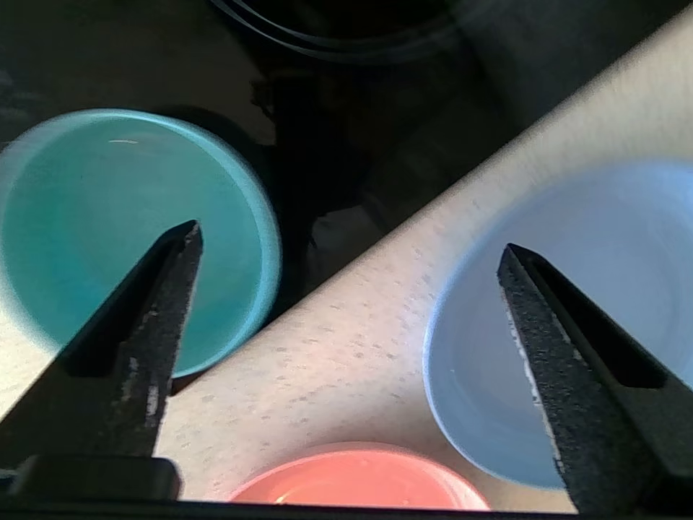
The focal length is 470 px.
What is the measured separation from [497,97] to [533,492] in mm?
269

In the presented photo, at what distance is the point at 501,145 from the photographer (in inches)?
9.62

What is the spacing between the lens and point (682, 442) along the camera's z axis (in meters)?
0.069

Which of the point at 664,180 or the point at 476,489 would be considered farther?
the point at 476,489

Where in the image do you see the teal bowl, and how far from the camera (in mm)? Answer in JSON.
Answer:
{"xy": [82, 217], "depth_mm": 226}

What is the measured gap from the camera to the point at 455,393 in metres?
0.284

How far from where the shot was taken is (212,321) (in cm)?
24.8

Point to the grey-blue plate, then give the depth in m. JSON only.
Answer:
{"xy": [624, 289], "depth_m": 0.285}

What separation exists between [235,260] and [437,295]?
0.370ft

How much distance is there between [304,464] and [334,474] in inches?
0.96

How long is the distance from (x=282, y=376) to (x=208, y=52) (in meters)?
0.176

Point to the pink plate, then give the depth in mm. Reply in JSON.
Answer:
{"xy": [360, 484], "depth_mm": 301}

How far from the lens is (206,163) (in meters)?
0.225

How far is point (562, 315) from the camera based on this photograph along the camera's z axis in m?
0.097

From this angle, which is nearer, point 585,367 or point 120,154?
point 585,367

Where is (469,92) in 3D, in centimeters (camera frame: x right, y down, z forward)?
(5.8, -8.1, 23.1)

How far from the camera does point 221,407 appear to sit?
274 millimetres

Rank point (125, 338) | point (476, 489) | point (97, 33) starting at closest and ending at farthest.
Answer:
point (125, 338), point (97, 33), point (476, 489)

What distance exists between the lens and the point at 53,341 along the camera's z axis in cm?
22.7

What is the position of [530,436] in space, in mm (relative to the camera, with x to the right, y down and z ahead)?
(113, 109, 297)
